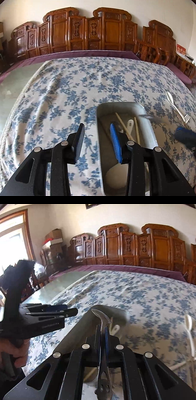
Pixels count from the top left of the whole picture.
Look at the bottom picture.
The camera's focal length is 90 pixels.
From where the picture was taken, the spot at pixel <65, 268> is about 1706 millimetres away.
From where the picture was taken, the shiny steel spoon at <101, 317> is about 138 millimetres away.
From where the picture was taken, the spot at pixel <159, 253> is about 880 millimetres away.
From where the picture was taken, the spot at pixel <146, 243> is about 921 millimetres away.
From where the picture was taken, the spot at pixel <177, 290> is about 361 millimetres away.
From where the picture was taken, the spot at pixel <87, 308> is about 373 millimetres away.
